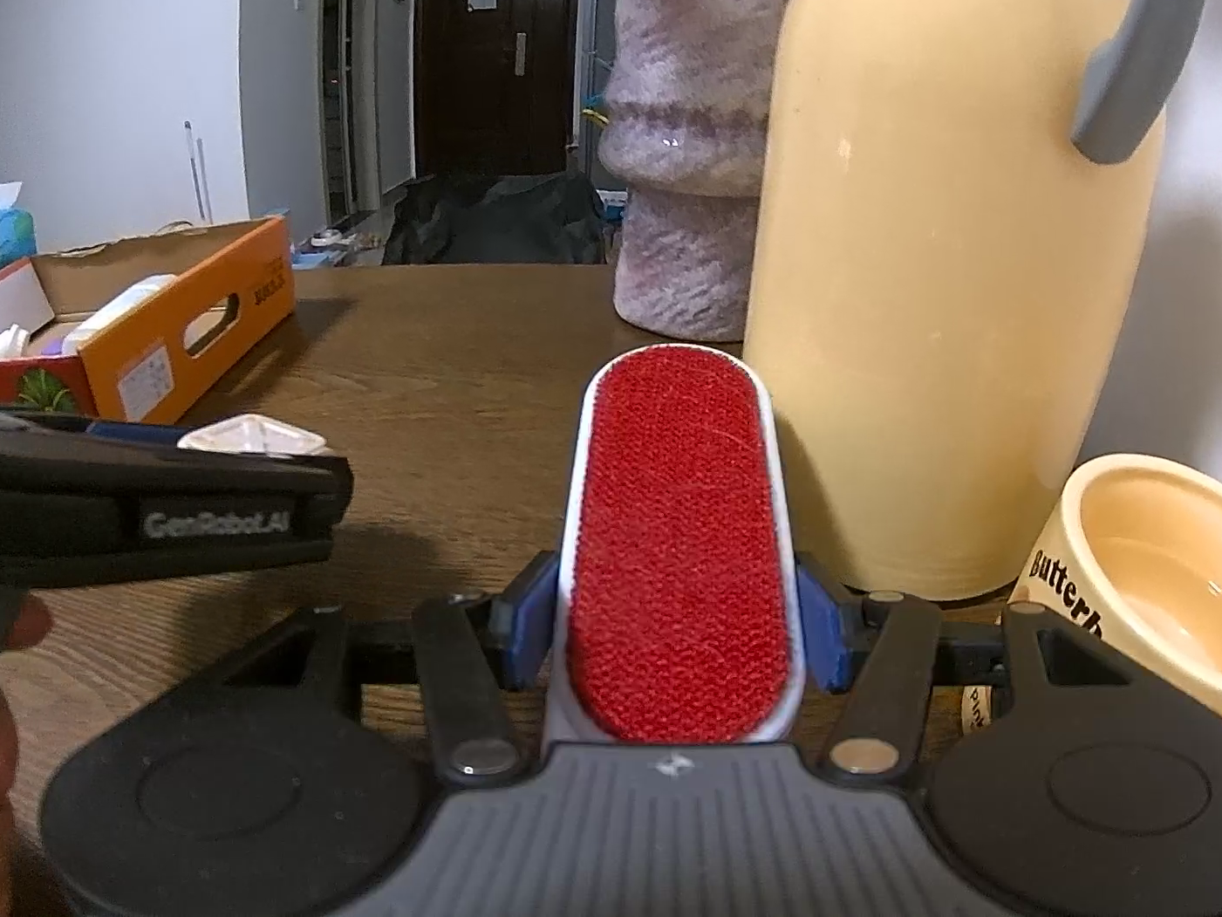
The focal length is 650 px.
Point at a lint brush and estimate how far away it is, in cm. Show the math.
Pixel: (679, 554)
Edges: (560, 542), (792, 546)
Size in the image = sqrt((792 - 560)^2 + (546 - 542)^2) = 232 px
True size: about 4.8 cm
Depth = focal length * true size / size in the image = 650 * 4.8 / 232 = 13.4 cm
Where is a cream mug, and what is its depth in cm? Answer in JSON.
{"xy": [1190, 594], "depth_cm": 15.6}
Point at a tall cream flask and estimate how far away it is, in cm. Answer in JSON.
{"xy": [953, 218], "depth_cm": 15.5}
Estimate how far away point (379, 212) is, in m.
3.605
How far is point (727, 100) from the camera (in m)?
0.311
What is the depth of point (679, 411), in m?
0.163
